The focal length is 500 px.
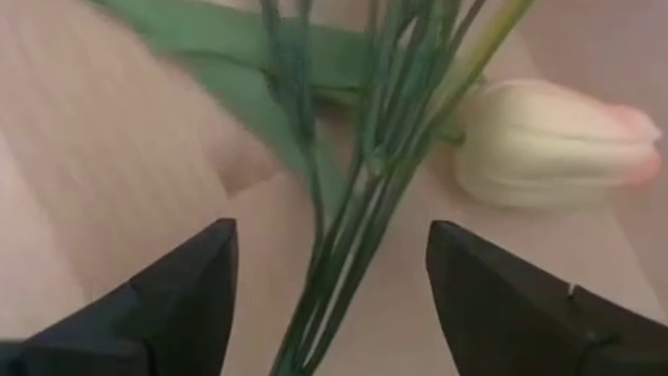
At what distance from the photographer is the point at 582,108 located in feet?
0.404

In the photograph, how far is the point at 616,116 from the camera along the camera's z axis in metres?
0.124

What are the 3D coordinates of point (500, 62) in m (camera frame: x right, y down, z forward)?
(0.047, -0.036, 0.144)

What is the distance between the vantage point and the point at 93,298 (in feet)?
0.423

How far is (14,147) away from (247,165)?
2.48 inches

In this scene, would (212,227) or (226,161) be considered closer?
(212,227)

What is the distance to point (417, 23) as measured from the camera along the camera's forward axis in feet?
0.427

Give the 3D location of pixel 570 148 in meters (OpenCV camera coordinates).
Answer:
(0.055, -0.009, 0.122)

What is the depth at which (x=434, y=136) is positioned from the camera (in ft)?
0.445

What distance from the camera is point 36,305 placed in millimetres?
127

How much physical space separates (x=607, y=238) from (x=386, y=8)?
0.090 m

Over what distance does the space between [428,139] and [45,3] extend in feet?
0.362

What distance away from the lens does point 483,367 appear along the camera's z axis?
0.283 feet

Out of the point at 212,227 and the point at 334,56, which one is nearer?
the point at 212,227

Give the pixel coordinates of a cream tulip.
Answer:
(556,141)

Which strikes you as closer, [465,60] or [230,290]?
[230,290]

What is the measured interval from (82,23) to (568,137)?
12.8cm

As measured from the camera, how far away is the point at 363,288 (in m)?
0.139
